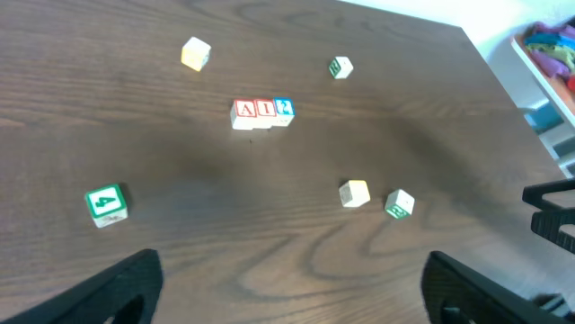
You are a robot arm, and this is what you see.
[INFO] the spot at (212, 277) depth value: 321 mm
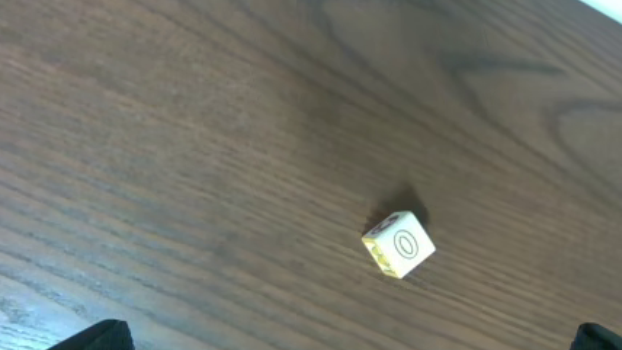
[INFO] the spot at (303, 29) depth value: 319 mm
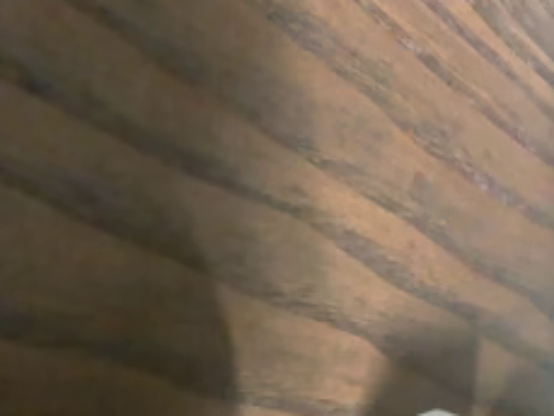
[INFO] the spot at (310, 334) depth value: 119 mm
